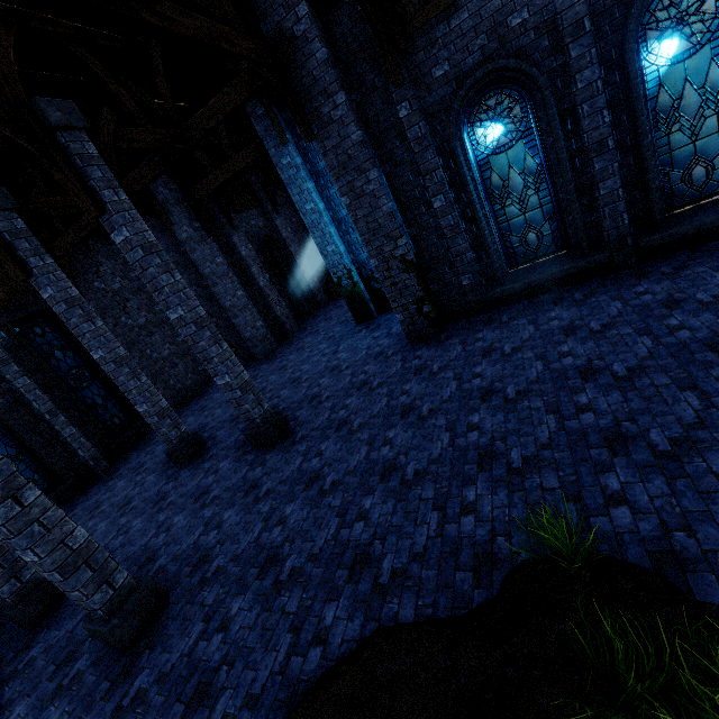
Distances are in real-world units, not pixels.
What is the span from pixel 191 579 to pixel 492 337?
23.1ft

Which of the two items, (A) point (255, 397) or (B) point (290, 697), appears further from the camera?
(A) point (255, 397)

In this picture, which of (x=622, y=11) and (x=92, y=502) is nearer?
(x=622, y=11)

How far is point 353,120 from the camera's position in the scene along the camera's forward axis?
293 inches

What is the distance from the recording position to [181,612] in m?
5.00

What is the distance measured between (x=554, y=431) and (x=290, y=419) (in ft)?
19.8

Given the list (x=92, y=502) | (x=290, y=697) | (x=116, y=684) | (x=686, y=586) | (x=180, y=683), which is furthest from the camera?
(x=92, y=502)

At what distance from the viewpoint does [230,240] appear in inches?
613

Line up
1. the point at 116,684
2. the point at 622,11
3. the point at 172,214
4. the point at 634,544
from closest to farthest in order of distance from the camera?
the point at 634,544
the point at 116,684
the point at 622,11
the point at 172,214

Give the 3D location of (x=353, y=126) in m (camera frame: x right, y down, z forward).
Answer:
(-0.13, -4.86, 7.49)

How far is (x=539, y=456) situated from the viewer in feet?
14.8

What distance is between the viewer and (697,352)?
15.7 ft

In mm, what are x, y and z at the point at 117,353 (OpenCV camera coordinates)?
(-5866, -150, 8711)

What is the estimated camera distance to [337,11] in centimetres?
704

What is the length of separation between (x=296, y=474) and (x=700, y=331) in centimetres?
670

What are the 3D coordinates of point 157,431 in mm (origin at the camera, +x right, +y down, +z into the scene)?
(-5276, 1896, 9406)

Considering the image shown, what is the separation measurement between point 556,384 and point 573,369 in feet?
1.44

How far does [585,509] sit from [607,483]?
0.40 m

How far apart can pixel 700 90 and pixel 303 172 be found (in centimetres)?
935

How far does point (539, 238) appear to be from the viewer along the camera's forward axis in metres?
8.27

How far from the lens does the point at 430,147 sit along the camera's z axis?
7.64m

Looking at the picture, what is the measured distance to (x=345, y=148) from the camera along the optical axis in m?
7.75

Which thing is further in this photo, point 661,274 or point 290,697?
point 661,274
